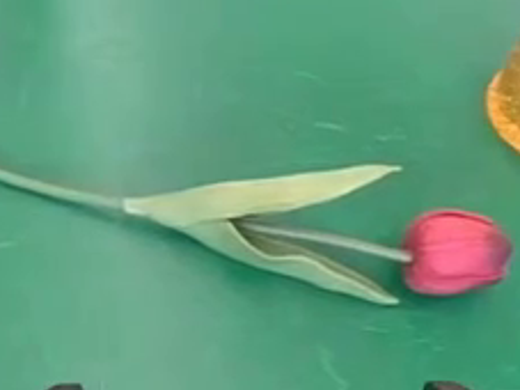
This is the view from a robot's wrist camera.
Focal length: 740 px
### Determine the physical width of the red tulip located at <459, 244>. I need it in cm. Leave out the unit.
4.2

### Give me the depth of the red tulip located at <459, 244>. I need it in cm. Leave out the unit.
29.4

